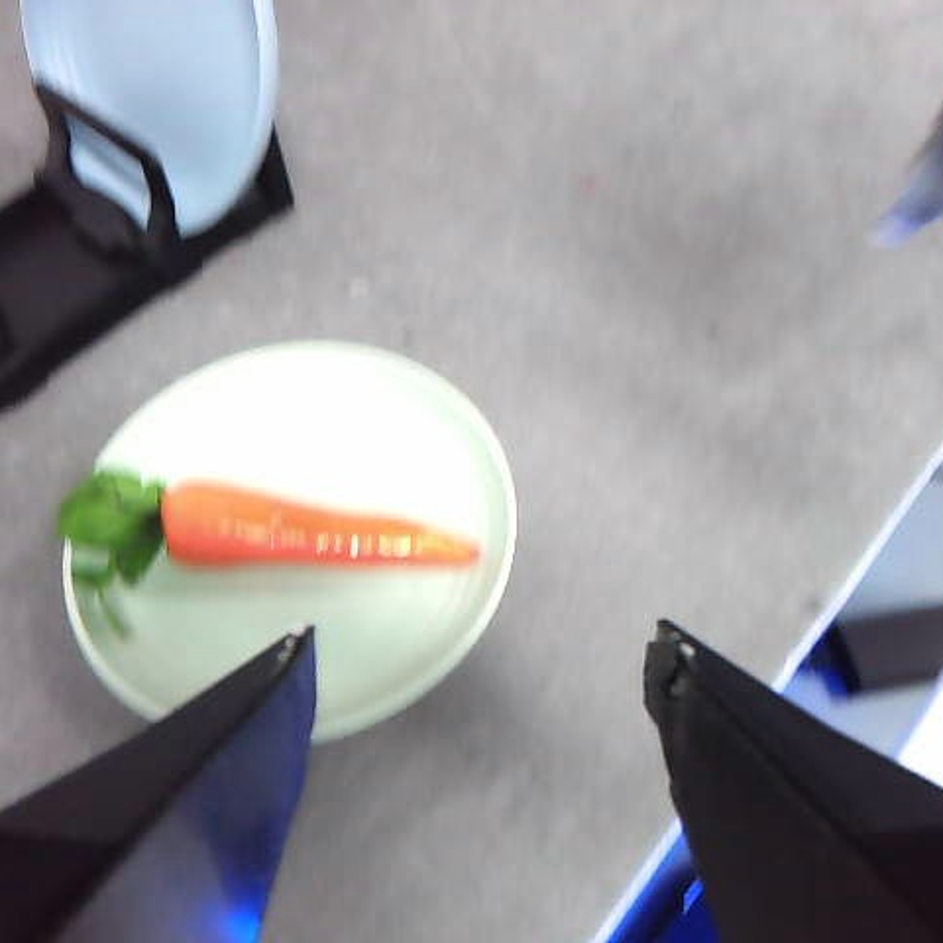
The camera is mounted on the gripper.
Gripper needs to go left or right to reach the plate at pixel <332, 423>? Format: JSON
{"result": "left"}
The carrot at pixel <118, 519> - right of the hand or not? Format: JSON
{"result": false}
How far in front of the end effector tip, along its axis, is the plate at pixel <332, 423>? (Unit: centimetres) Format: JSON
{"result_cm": 32.8}
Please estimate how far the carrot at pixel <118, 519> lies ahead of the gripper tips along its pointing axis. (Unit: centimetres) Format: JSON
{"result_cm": 24.9}
